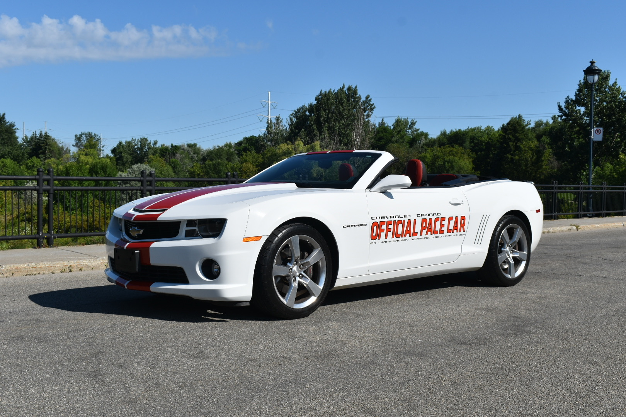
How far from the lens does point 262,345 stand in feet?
13.7

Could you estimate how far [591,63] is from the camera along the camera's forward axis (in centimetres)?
2164

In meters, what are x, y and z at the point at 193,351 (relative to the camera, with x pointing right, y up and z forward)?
(-0.80, -0.96, 4.02)

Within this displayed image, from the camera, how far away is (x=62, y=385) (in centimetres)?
334

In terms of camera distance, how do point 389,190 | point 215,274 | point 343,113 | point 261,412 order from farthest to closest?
point 343,113 → point 389,190 → point 215,274 → point 261,412

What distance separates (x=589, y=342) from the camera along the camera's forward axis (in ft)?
14.5

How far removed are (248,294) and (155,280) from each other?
2.56 ft

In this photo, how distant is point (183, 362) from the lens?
377 centimetres

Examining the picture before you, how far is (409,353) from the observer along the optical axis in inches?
160

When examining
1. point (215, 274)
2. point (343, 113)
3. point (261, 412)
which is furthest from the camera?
point (343, 113)

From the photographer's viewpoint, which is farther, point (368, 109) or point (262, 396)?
point (368, 109)

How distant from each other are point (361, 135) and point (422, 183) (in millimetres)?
69821

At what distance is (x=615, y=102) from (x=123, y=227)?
45745 mm

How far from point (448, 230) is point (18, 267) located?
5.46m

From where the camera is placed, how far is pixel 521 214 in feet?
22.6

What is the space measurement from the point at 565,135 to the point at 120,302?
4872 centimetres

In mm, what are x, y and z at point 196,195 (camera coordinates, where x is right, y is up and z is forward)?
(-974, 105, 4988)

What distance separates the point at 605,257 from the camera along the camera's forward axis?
386 inches

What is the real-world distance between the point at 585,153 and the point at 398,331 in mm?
47100

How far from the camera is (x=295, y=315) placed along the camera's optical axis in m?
4.91

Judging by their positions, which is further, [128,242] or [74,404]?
[128,242]

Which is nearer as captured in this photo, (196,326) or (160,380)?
(160,380)

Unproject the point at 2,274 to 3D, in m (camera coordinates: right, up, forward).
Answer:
(-3.92, -0.84, 7.57)
